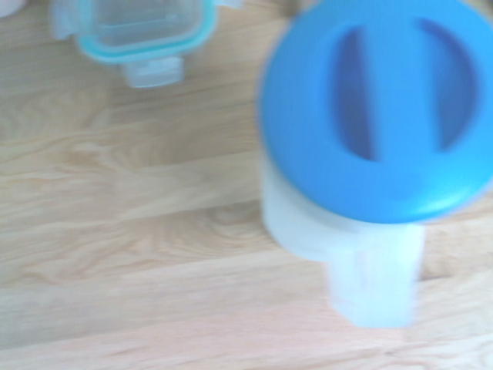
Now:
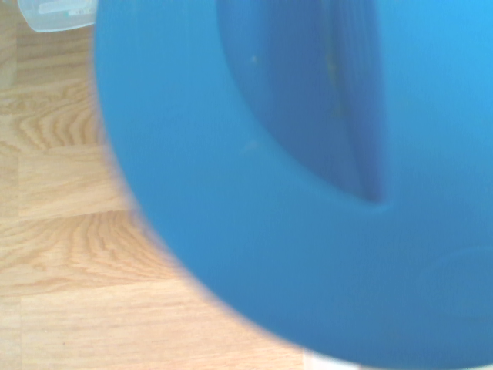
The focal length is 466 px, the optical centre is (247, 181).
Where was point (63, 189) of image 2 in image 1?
[148, 197]
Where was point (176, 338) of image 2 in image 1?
[234, 299]
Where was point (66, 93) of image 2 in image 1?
[147, 129]
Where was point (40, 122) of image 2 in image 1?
[129, 150]
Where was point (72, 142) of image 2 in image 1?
[153, 164]
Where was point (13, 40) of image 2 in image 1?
[107, 92]
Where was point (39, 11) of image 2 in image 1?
[137, 74]
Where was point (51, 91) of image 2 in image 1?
[137, 128]
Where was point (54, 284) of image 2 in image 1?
[145, 264]
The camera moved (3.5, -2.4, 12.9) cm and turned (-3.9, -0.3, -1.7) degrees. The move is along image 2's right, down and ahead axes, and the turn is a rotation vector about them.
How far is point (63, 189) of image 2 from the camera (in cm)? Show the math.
In image 1: (148, 197)
Lens distortion: small
With the camera's turn undone = (148, 197) rotated by (3.9, 0.3, 1.7) degrees = (151, 162)
Disparity in x = 151 − 63 = 88 px
Pixels from centre = 151 − 247 = -96 px
Depth = (focal length × move right − pixels from centre × move ahead) ÷ disparity = (466 × 3.5 − (-96) × 12.9) ÷ 88 = (1631 − (-1238.4)) ÷ 88 = 2869.4 ÷ 88 = 32.6 cm
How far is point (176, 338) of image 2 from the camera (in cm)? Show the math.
In image 1: (234, 299)
Lens distortion: small
With the camera's turn undone = (234, 299) rotated by (3.9, 0.3, 1.7) degrees = (234, 265)
Disparity in y = 265 − 338 = -73 px
Pixels from centre = 265 − 181 = 84 px
Depth = (focal length × move down − pixels from centre × move ahead) ÷ disparity = (466 × (-2.4) − 84 × 12.9) ÷ (-73) = (-1118.4 − 1083.6) ÷ (-73) = -2202 ÷ (-73) = 30.2 cm
